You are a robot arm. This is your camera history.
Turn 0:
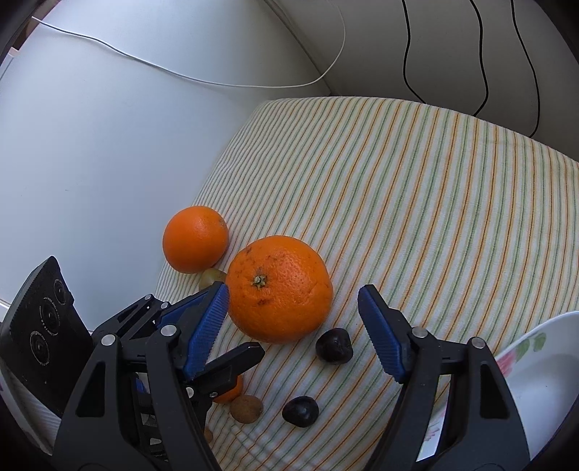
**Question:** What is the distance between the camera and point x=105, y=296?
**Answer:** 232 mm

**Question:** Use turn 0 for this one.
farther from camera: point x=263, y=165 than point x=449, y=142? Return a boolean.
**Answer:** true

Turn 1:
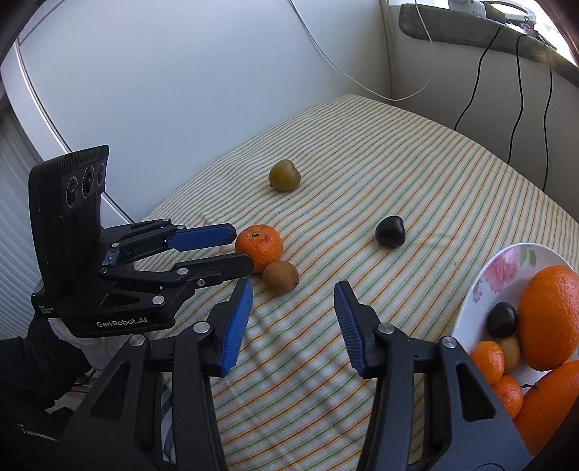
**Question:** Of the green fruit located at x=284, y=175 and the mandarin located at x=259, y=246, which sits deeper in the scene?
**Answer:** the green fruit

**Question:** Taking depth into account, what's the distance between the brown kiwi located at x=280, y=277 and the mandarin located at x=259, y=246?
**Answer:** 29 mm

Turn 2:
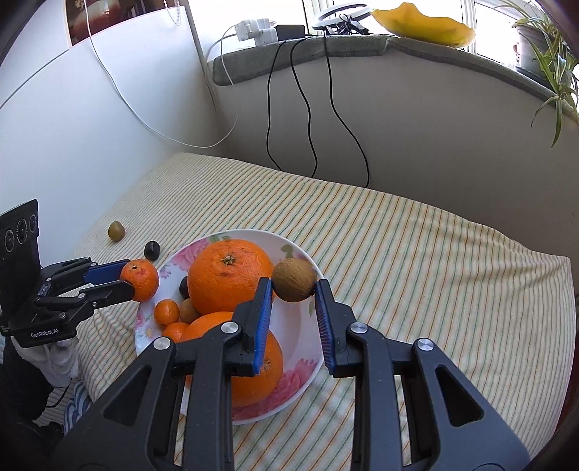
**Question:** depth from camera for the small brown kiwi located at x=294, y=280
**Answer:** 113 mm

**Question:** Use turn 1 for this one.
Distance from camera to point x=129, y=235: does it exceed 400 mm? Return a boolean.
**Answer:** false

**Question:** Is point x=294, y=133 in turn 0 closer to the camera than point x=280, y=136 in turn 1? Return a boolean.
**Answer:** true

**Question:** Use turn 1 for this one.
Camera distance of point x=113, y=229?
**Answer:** 159 mm

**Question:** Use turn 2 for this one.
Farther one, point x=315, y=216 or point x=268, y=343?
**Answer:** point x=315, y=216

